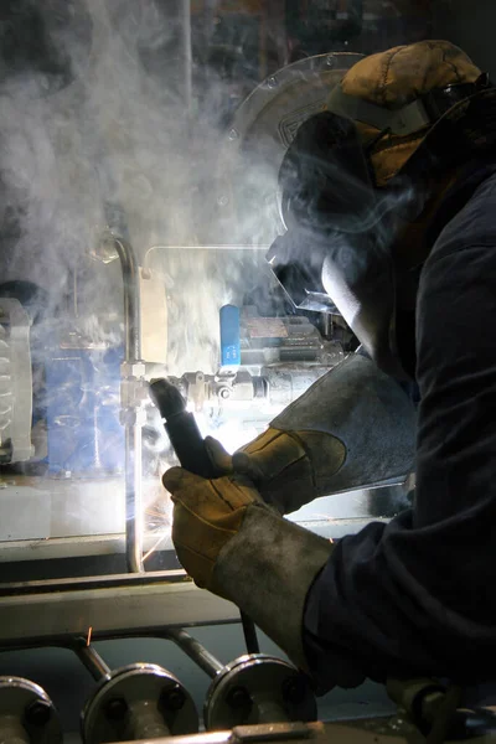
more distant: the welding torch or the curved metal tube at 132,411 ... curved metal tube
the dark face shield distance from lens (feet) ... 4.0
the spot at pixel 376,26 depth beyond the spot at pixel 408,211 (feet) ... 2.7
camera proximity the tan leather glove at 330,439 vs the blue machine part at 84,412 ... tan leather glove
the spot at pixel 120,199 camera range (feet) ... 6.3
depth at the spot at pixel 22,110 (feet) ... 6.1
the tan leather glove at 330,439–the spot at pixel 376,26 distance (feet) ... 3.1
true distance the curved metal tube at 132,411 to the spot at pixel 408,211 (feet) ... 2.0
